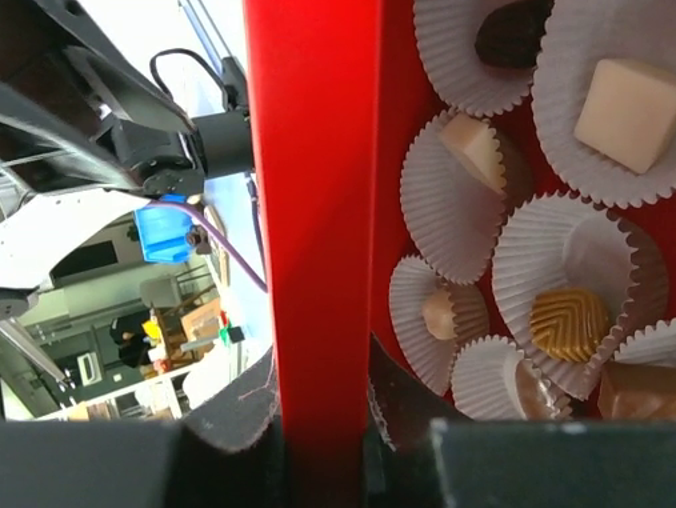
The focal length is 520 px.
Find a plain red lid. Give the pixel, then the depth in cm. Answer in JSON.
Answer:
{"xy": [311, 132], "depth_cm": 5.3}

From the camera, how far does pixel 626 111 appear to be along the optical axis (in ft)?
0.519

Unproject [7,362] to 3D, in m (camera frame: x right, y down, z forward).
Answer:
(-2.793, 0.913, 4.343)

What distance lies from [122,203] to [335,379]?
46.6 cm

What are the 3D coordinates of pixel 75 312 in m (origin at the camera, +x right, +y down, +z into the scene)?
(-2.294, 0.513, 4.513)

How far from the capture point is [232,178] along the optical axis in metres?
0.688

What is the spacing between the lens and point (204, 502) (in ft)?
0.112

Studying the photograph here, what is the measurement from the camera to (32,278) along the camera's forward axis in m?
0.543

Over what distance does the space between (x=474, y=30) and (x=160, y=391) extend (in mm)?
4066

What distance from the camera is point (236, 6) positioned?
50.6 cm

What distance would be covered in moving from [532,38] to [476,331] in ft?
0.435

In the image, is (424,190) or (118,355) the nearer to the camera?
(424,190)

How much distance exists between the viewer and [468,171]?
9.29 inches

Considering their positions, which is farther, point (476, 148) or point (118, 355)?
point (118, 355)

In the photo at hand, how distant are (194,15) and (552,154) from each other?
60.7 cm

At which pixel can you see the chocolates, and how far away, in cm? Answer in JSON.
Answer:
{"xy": [632, 107], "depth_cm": 15.6}

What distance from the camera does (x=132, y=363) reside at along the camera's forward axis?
4.459m

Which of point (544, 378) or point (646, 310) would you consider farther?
point (544, 378)

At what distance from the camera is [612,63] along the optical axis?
0.157 m
